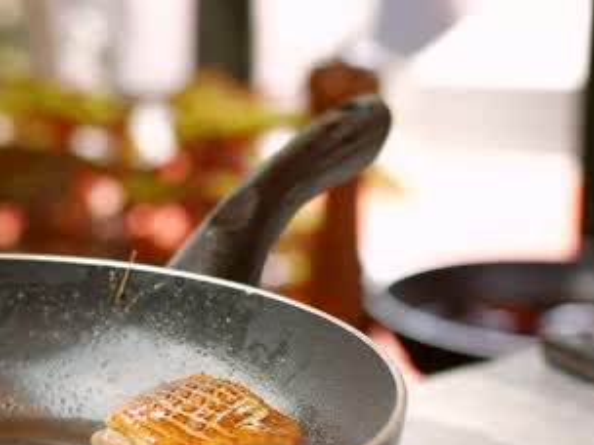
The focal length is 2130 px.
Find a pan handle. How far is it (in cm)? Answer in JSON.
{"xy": [284, 190], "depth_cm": 81.7}
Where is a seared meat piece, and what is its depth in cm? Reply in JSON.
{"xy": [200, 444], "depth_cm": 70.0}
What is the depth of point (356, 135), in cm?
82.9
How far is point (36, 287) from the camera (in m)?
0.838
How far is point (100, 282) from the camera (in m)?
0.828
